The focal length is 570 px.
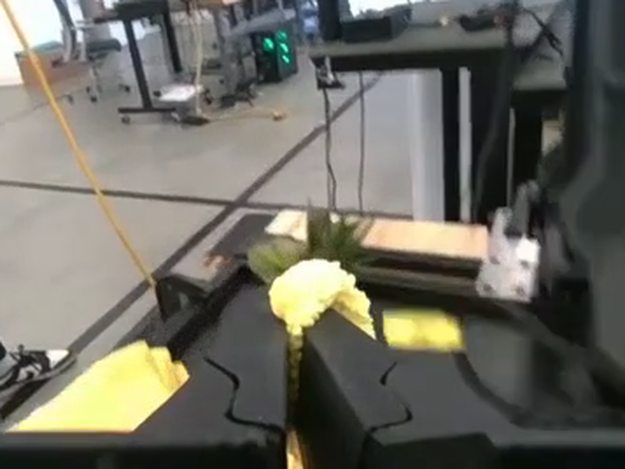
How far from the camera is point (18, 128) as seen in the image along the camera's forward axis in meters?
4.91

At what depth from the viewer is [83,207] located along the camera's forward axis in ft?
10.56

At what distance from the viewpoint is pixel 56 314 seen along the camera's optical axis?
90.03 inches

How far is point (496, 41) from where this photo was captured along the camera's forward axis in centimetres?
110.9

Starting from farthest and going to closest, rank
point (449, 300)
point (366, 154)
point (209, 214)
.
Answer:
point (366, 154) > point (209, 214) > point (449, 300)

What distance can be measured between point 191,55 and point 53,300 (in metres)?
3.19

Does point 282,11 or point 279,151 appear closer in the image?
point 279,151

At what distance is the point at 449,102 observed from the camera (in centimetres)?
191.9

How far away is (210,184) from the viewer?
10.803 ft

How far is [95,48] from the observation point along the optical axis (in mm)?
5486

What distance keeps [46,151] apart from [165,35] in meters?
1.42

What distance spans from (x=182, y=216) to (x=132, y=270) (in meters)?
0.53

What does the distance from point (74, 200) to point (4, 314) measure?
3.886 feet

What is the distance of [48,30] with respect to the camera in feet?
18.12

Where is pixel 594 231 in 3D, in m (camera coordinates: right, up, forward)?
(0.148, 0.002, 0.323)

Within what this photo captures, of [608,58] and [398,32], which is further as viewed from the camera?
[398,32]

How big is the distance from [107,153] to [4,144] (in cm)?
128.0

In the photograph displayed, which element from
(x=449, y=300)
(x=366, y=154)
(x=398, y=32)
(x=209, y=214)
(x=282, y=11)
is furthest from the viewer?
(x=282, y=11)

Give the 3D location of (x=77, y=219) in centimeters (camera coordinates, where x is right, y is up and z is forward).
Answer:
(-133.7, 8.4, 307.5)

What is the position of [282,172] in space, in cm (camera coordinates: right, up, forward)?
(-18.7, 36.7, 334.2)

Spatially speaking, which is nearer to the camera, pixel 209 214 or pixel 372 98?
pixel 209 214

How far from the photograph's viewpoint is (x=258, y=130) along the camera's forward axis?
4.06 meters

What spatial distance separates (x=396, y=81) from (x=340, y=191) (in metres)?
1.91
